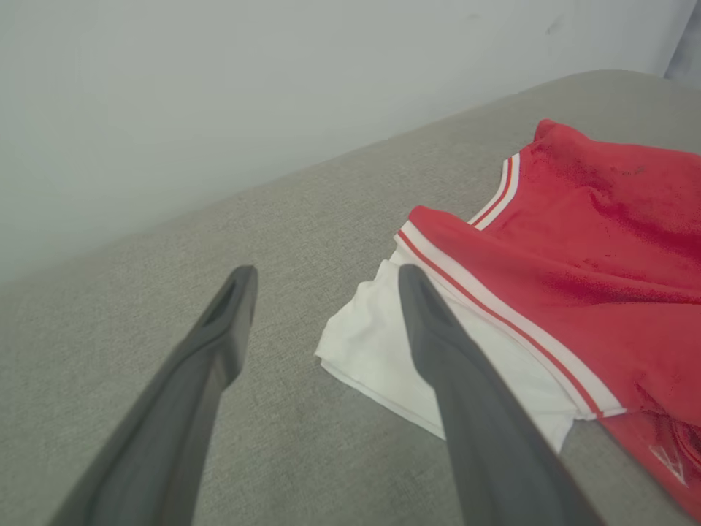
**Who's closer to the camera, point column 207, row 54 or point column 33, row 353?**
point column 33, row 353

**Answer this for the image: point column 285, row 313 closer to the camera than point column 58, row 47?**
yes

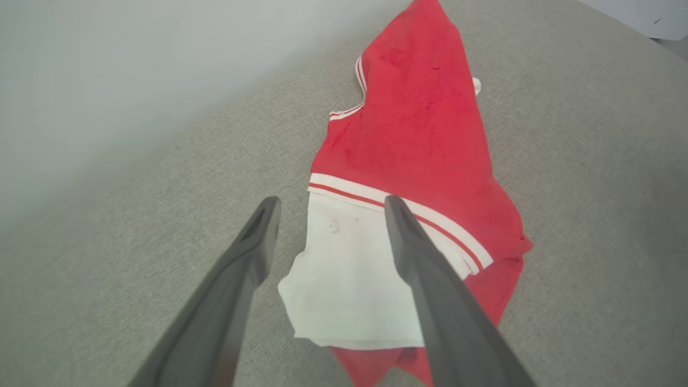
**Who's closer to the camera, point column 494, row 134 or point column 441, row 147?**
point column 441, row 147

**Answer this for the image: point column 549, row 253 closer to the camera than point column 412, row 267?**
no

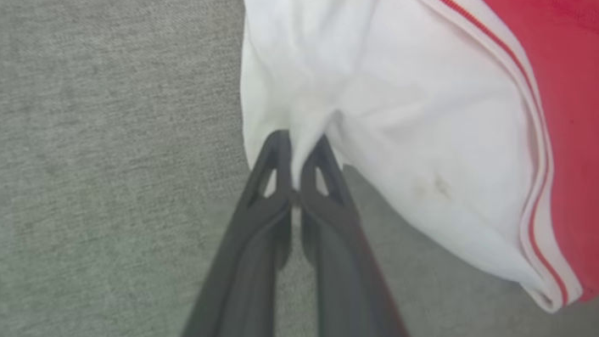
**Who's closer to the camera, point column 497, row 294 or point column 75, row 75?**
point column 75, row 75

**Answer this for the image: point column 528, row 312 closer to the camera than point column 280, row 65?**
no

